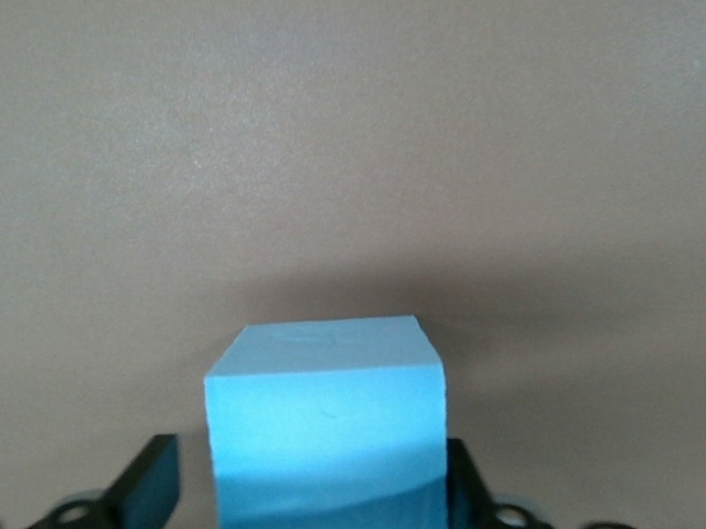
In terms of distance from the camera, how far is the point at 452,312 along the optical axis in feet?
0.592

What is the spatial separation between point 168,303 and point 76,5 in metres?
0.107

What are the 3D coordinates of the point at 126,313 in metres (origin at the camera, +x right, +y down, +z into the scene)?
(-0.082, 0.018, 0.177)

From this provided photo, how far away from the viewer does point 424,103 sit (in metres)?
0.174

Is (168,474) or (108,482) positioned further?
(108,482)

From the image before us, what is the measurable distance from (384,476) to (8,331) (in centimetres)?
14.7

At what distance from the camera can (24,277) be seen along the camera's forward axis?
0.174m

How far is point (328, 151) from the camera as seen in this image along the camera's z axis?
17.4 centimetres

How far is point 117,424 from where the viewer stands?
0.180 meters

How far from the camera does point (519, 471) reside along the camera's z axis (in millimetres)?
187

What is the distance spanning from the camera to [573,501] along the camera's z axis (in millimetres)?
189

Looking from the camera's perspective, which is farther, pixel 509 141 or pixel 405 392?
pixel 509 141

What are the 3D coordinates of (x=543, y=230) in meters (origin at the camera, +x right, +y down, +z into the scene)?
(0.069, -0.012, 0.179)

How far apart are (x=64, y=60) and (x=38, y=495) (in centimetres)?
16.0

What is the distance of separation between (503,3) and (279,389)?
0.149 meters

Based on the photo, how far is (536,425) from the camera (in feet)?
0.608
